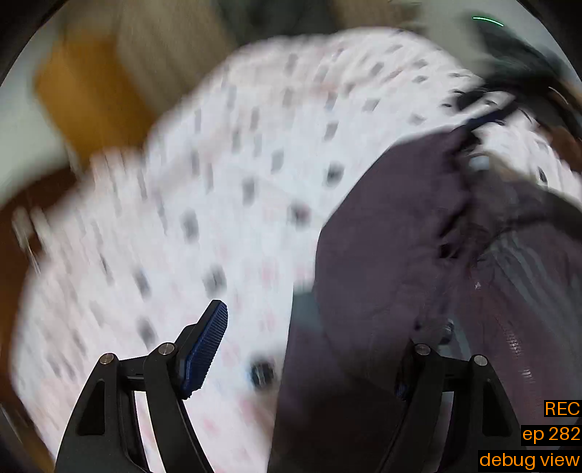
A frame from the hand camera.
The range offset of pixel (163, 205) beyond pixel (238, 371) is 26 cm.
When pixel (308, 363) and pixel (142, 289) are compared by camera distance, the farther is pixel (142, 289).
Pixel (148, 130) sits 126 cm from the camera.
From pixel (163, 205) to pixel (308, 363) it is 46 cm.
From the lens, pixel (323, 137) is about 38 cm away.
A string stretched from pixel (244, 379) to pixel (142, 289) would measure 24 cm.
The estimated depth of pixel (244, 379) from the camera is 18 cm.
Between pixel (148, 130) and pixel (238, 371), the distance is 178 cm.
